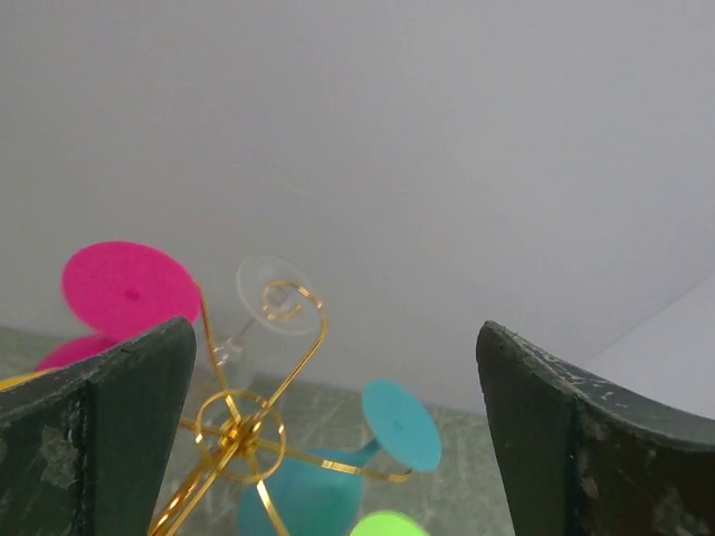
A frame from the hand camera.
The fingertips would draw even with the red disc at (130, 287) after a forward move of 8.5 centimetres.
